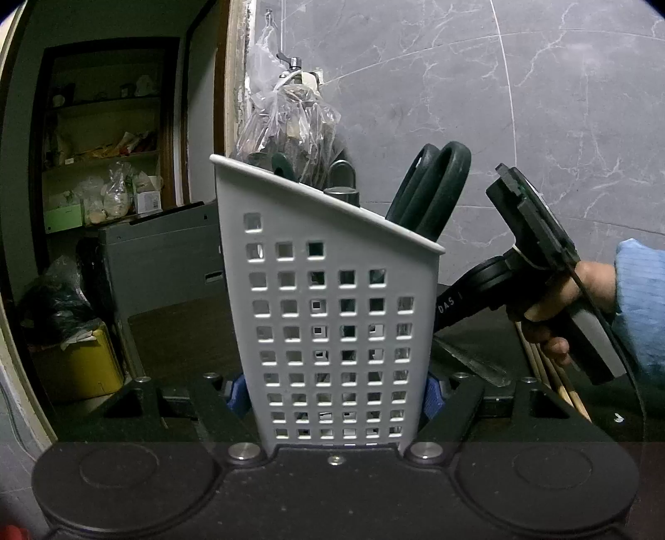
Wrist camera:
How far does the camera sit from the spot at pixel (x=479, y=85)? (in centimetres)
Looks like 38 cm.
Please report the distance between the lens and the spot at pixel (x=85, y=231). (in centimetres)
130 cm.
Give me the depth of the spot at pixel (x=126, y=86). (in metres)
It's about 1.27 m away.
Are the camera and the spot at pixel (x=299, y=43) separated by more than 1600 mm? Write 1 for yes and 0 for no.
0
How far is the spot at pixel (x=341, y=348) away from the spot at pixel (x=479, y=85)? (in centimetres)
~51 cm
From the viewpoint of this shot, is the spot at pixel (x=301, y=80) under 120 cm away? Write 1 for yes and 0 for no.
1
